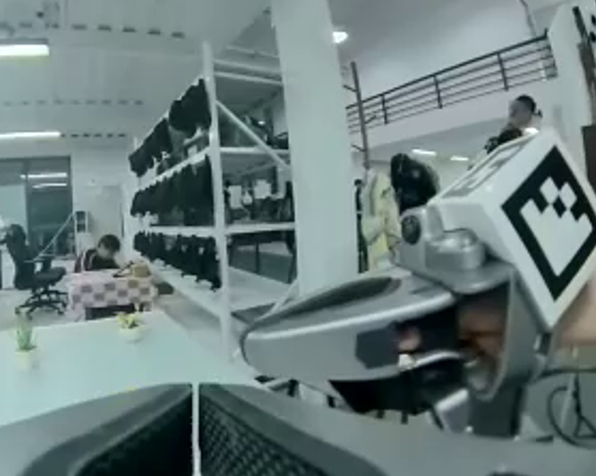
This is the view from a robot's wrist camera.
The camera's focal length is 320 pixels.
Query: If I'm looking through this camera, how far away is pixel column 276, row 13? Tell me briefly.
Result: The depth at pixel column 276, row 13 is 1.74 m.
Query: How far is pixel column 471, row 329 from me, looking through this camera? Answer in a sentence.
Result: The distance between the lens and pixel column 471, row 329 is 0.16 m.
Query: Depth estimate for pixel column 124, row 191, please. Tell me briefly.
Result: Pixel column 124, row 191 is at a depth of 4.73 m.
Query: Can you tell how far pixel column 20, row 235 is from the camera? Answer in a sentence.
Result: The photo places pixel column 20, row 235 at a depth of 3.13 m.
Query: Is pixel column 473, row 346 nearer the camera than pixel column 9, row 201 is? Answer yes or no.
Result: yes
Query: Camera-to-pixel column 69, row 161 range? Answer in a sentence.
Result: The distance between the lens and pixel column 69, row 161 is 4.25 m.
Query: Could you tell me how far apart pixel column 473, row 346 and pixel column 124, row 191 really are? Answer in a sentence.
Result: A straight line from pixel column 473, row 346 to pixel column 124, row 191 would be 5.48 m long.
